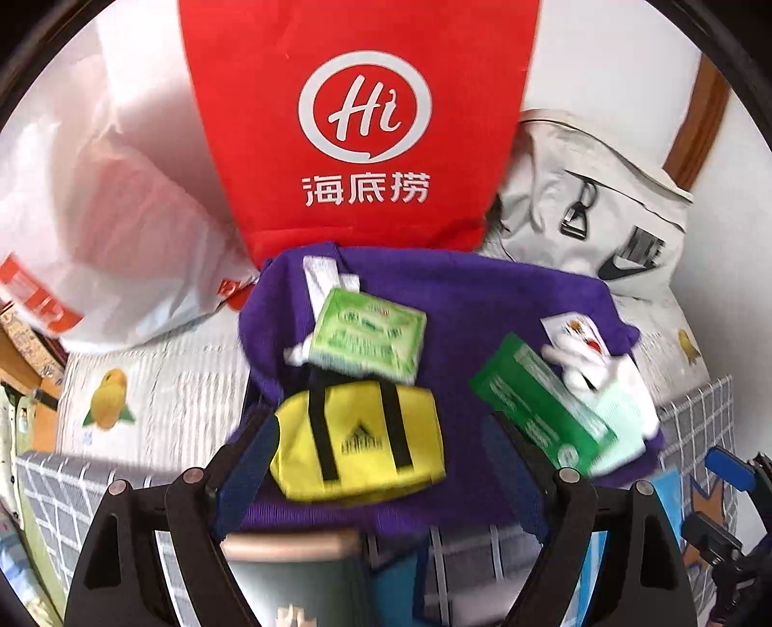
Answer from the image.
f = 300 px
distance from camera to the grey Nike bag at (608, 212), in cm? I'd estimate 21.4 centimetres.
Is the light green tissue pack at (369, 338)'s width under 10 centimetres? yes
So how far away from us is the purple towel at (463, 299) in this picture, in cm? Maybe 26.1 centimetres.
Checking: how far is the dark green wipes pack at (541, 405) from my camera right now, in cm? 19.7 centimetres, roughly.
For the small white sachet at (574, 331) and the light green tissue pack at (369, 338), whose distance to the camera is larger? The small white sachet lies farther out.
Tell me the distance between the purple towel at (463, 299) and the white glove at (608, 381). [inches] 5.9 inches
